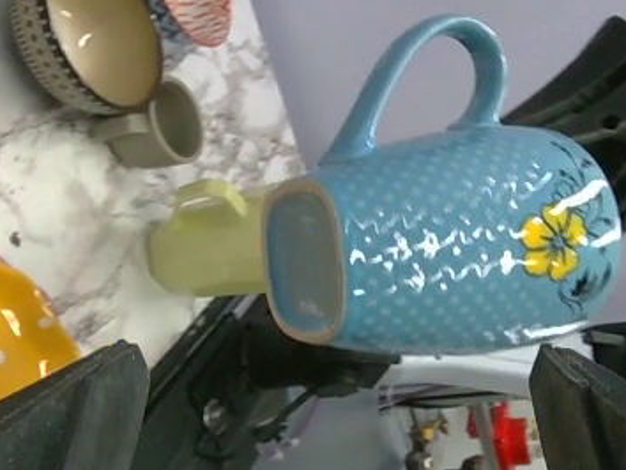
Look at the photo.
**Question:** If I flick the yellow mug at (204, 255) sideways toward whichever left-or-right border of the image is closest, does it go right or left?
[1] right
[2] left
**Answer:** [2] left

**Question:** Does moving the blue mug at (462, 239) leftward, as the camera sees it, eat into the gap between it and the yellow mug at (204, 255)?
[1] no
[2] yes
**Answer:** [2] yes

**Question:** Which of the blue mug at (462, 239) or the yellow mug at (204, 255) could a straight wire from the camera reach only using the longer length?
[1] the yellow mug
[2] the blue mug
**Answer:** [1] the yellow mug

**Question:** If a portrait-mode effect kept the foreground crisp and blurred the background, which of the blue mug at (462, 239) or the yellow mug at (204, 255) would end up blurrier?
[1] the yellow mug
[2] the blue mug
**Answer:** [1] the yellow mug

